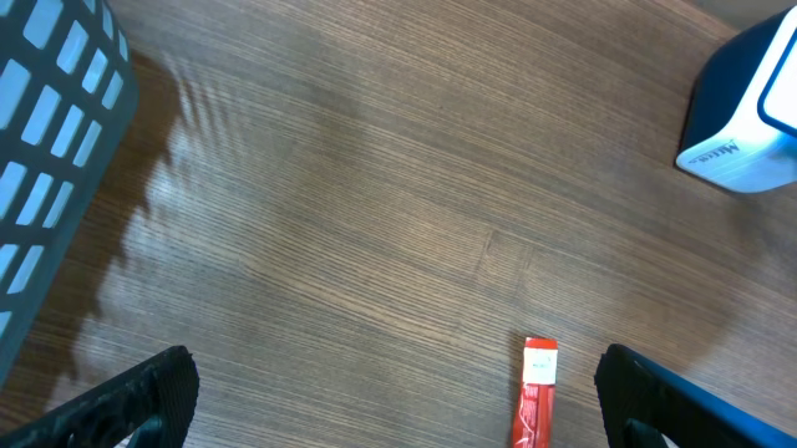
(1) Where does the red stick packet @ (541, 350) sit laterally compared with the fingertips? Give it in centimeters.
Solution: 11.0 cm right to line up with the red stick packet.
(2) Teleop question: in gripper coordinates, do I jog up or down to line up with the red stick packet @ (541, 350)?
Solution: To aim directly at the red stick packet @ (541, 350), the end effector must shift, in its own frame, down.
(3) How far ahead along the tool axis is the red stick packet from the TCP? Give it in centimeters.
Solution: 16.5 cm from the fingertips.
